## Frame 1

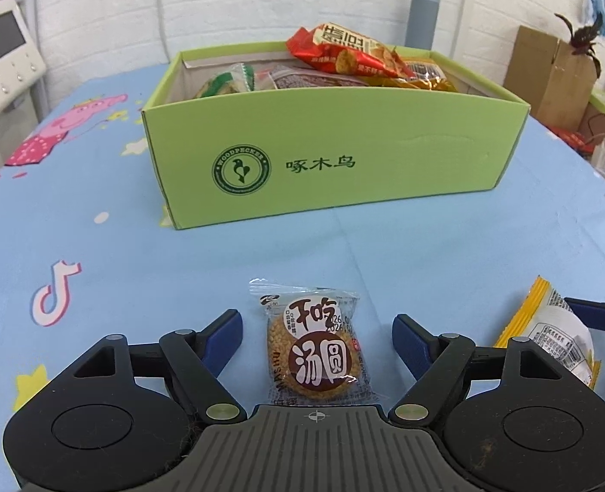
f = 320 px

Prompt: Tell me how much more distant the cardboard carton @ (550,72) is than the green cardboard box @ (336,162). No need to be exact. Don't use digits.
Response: thirteen inches

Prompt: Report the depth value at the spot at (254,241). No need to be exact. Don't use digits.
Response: eight inches

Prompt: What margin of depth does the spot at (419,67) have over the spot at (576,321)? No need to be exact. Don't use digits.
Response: six inches

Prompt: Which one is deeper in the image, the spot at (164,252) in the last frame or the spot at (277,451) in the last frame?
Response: the spot at (164,252) in the last frame

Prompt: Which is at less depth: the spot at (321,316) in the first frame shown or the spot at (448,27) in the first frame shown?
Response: the spot at (321,316) in the first frame shown

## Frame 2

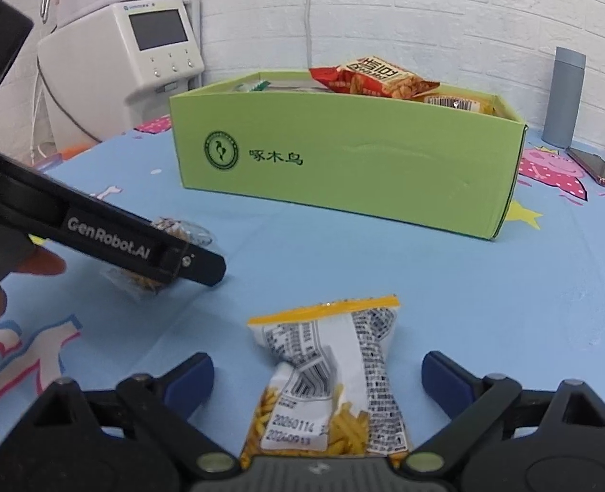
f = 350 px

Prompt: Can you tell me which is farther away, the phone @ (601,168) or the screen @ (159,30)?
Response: the screen

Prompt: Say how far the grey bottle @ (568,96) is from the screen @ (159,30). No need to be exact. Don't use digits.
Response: thirty-three inches

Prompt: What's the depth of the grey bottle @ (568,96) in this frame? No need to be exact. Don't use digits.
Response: eighteen inches

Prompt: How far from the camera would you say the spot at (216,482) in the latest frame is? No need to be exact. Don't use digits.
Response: two inches

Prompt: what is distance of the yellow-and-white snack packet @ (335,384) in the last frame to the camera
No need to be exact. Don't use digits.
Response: four inches

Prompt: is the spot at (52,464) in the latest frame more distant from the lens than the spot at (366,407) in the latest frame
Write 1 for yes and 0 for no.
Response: 0

